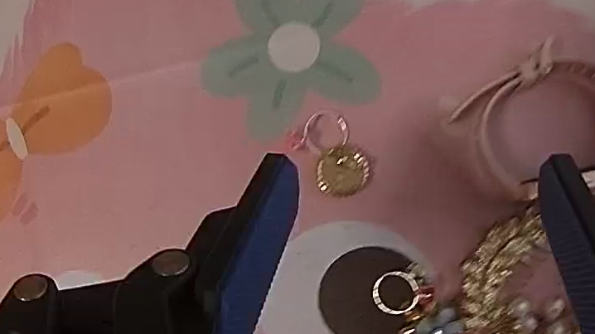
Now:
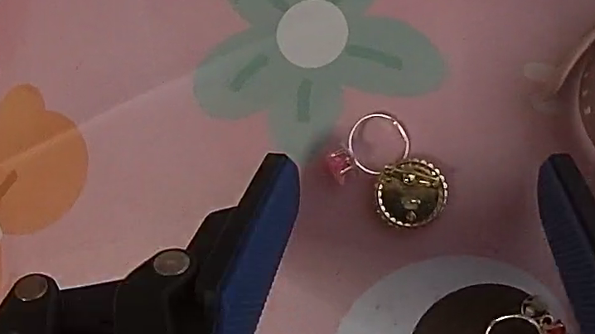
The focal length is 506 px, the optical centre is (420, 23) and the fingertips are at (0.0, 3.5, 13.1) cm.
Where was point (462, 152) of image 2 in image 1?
[383, 149]
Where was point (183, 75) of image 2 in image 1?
[195, 59]
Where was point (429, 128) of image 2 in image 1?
[363, 128]
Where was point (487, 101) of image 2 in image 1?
[407, 117]
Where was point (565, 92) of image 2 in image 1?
[464, 120]
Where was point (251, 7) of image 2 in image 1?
[253, 20]
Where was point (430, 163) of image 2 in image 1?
[359, 153]
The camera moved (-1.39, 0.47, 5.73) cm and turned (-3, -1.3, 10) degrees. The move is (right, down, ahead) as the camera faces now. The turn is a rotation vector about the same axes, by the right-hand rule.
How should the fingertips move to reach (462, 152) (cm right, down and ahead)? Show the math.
Match in image 1: (383, 149)
Lens distortion: small
Corrected for the turn = (383, 149) rotated by (3, 1.3, -10) degrees = (415, 125)
Parallax in x = 415 - 462 = -47 px
Pixels from centre = 415 - 420 = -5 px
Depth = (focal length * move right - pixels from centre * move ahead) / parallax = (506 * (-1.39) - (-5) * 5.73) / (-47) = (-703.34 - (-28.65)) / (-47) = -674.69 / (-47) = 14.4 cm
Right of the camera = (x - centre x) * depth / focal length = (462 - 420) * 14.4 / 506 = 1.2 cm
Down from the camera = (y - centre y) * depth / focal length = (152 - 23) * 14.4 / 506 = 3.7 cm
From the fingertips = (right, down, depth) - fingertips = (1.2, 3.7, 14.4) - (0.0, 3.5, 13.1) = (1.2, 0.2, 1.3) cm
Between the fingers? maybe
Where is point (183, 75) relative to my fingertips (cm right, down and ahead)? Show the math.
Match in image 1: (195, 59)
Lens distortion: large, but it mostly cancels out here
Corrected for the turn = (195, 59) rotated by (3, 1.3, -10) degrees = (217, 69)
Parallax in x = 217 - 183 = 34 px
Pixels from centre = 217 - 420 = -203 px
Depth = (focal length * move right - pixels from centre * move ahead) / parallax = (506 * (-1.39) - (-203) * 5.73) / 34 = (-703.34 - (-1163.19)) / 34 = 459.85 / 34 = 13.5 cm
Right of the camera ≈ -6.9 cm
Down from the camera ≈ 1.5 cm
From the fingertips = (right, down, depth) - fingertips = (-6.9, 1.5, 13.5) - (0.0, 3.5, 13.1) = (-6.9, -2.0, 0.4) cm
Between the fingers? no
